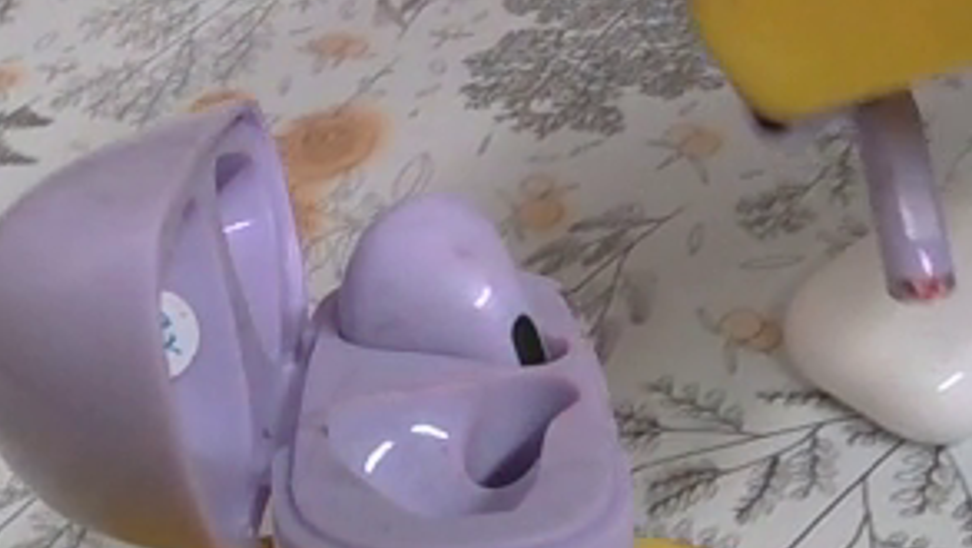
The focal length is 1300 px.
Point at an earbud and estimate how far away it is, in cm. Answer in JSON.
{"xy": [432, 287], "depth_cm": 8.9}
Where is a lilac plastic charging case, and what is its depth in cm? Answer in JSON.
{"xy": [426, 456], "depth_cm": 7.9}
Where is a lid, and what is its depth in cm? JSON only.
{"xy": [137, 303], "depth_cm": 6.5}
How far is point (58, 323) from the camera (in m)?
0.066
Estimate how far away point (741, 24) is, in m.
0.115
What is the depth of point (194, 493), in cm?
6.6
